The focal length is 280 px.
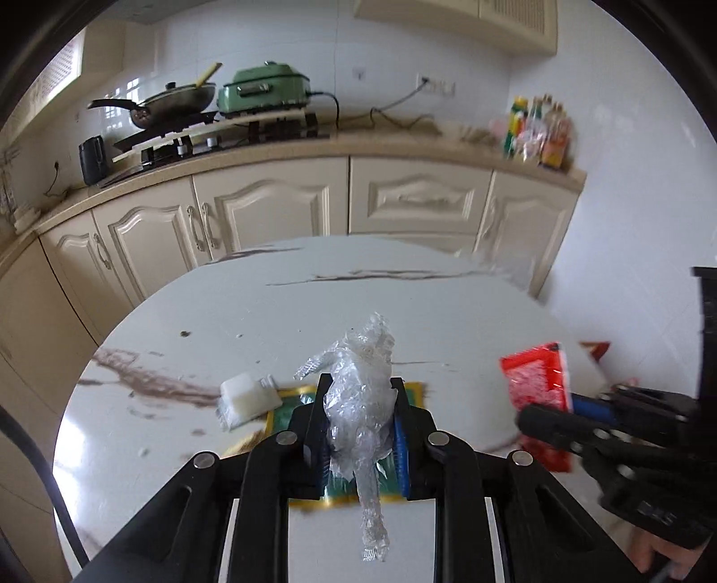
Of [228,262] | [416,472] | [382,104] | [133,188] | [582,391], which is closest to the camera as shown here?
[416,472]

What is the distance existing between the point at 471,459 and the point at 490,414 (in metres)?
0.135

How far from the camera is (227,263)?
313 millimetres

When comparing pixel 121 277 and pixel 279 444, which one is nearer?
pixel 279 444

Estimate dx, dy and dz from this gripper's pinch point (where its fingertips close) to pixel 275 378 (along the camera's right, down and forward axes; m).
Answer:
(-0.062, 0.012, 0.071)

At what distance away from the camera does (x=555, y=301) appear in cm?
96.6

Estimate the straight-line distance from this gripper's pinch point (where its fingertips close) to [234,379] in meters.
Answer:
0.117

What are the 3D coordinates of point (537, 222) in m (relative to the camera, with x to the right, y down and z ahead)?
(0.562, -0.295, 0.745)

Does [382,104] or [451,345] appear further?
[382,104]

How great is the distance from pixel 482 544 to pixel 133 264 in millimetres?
937

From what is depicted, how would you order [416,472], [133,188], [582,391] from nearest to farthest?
[416,472] → [582,391] → [133,188]

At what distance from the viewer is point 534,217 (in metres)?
0.734

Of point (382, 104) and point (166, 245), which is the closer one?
point (166, 245)

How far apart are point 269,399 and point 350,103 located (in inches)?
45.11

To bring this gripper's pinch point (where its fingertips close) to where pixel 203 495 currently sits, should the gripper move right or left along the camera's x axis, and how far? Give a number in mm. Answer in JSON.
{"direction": "left", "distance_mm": 37}

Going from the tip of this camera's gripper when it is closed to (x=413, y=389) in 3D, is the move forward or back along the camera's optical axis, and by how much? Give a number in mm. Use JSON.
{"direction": "forward", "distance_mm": 68}

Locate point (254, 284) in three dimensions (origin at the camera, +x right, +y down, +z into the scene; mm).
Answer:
(-111, -32, 284)

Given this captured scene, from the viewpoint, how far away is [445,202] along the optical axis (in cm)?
67.7

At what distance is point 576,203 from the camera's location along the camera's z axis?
0.743m

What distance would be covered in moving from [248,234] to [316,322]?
52.4cm

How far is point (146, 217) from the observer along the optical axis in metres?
0.559

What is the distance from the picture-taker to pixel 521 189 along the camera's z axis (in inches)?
26.29

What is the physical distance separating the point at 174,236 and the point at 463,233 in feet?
2.586

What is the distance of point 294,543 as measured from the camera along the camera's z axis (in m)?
0.117

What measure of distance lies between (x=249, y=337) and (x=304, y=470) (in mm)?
178

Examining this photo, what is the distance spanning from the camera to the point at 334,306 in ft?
0.860

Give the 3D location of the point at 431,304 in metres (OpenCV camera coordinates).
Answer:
(0.068, -0.010, 0.270)
